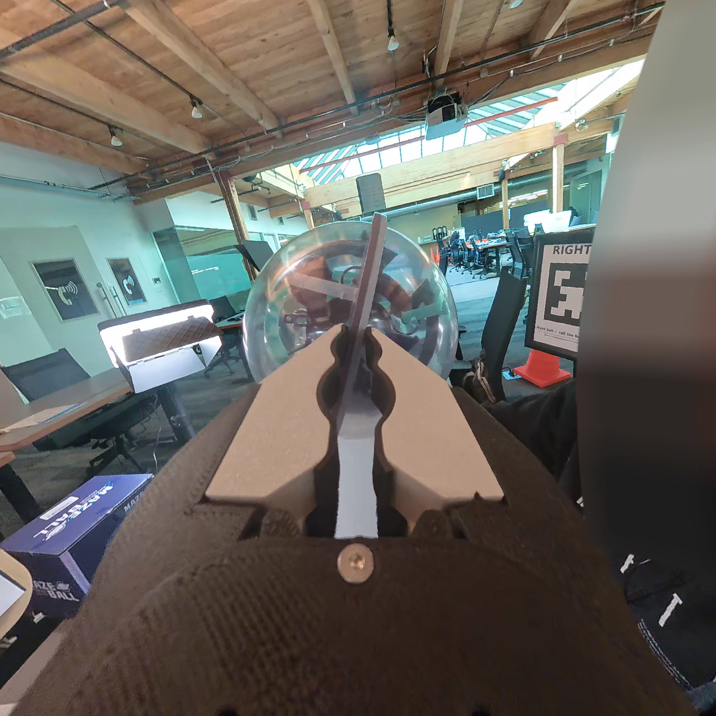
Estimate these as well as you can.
measured depth of the point at (x=88, y=57) (centimetres) ... 286
the point at (x=83, y=190) distance from lens (centimetres) ... 442
depth of the point at (x=441, y=308) (centimetres) ... 17
